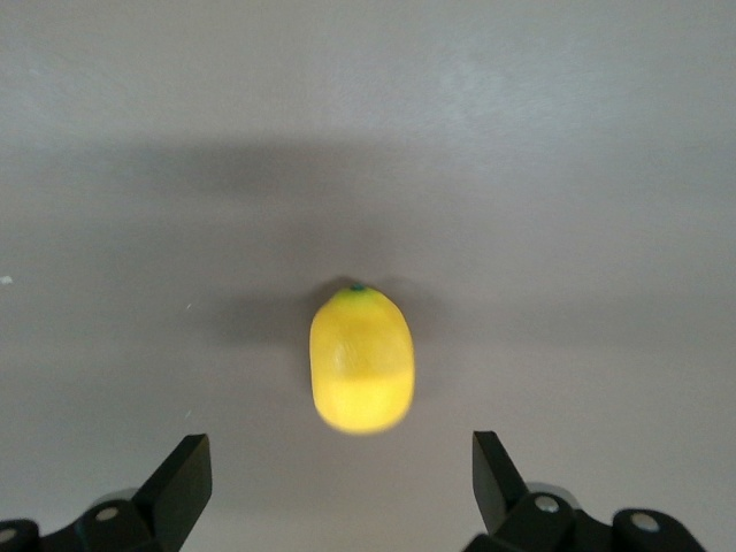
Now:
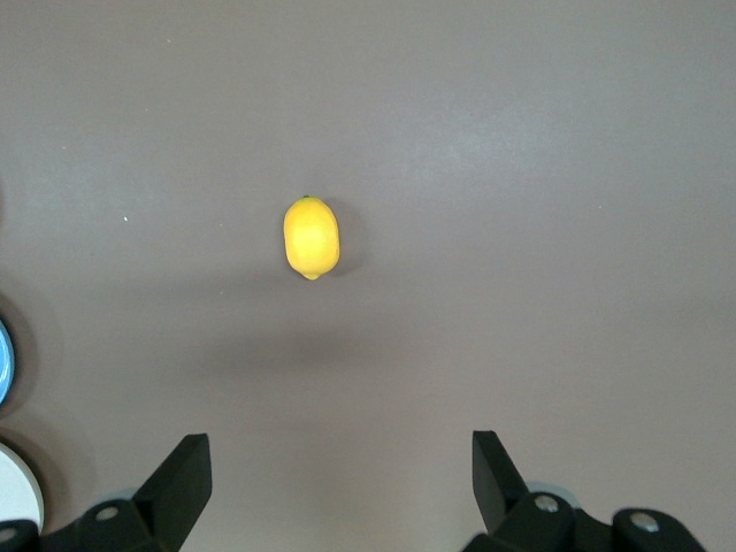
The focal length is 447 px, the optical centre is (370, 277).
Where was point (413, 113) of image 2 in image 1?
[574, 143]
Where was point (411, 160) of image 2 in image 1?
[552, 232]
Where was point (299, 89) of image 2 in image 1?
[352, 69]
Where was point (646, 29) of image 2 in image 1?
out of view
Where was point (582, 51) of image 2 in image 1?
out of view
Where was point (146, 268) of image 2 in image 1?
[47, 370]
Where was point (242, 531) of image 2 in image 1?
out of view
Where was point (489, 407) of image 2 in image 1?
out of view
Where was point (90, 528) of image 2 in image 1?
on the gripper
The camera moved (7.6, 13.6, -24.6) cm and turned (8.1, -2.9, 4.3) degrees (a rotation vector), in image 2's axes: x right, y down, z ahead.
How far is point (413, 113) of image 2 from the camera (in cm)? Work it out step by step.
In image 1: (574, 143)
Lens distortion: small
With the camera's turn undone = (574, 143) rotated by (-8.1, 2.9, -4.3) degrees = (586, 192)
Disparity in x = 586 - 413 = 173 px
Pixels from centre = 586 - 370 = 216 px
Depth = (focal length · move right - pixels from centre · move ahead) / disparity = (447 · 7.6 - 216 · (-24.6)) / 173 = (3397.2 - (-5313.6)) / 173 = 8710.8 / 173 = 50.4 cm
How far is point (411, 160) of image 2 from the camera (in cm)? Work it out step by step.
In image 1: (552, 232)
Lens distortion: small
With the camera's turn undone = (552, 232) rotated by (-8.1, 2.9, -4.3) degrees = (576, 280)
Disparity in x = 576 - 411 = 165 px
Pixels from centre = 576 - 370 = 206 px
Depth = (focal length · move right - pixels from centre · move ahead) / disparity = (447 · 7.6 - 206 · (-24.6)) / 165 = (3397.2 - (-5067.6)) / 165 = 8464.8 / 165 = 51.3 cm
